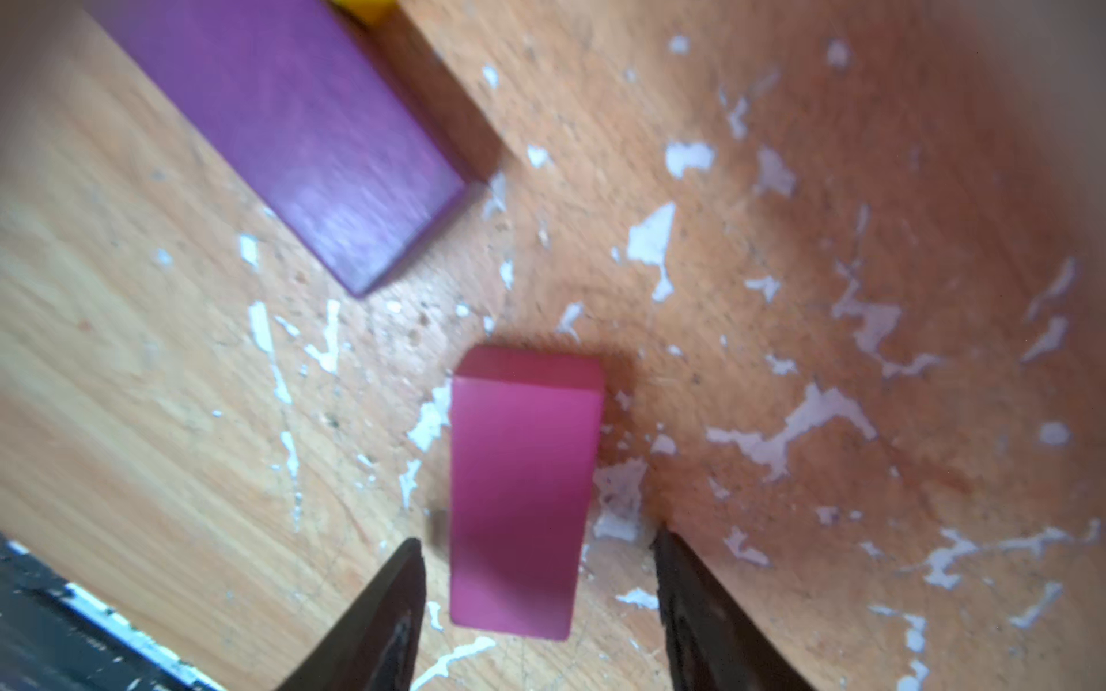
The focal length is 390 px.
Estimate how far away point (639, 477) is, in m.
0.093
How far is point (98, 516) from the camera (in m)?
0.109
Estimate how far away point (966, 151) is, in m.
0.069
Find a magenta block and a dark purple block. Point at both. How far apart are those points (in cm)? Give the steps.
Magenta block: at (527, 399), depth ~ 7.2 cm
Dark purple block: at (262, 70), depth ~ 5.9 cm
Gap across the image ~ 6.3 cm
Depth gap = 7.2 - 5.9 = 1.3 cm
Total distance = sqrt(gap across the image**2 + depth gap**2) = sqrt(6.3**2 + 1.3**2) = 6.4 cm
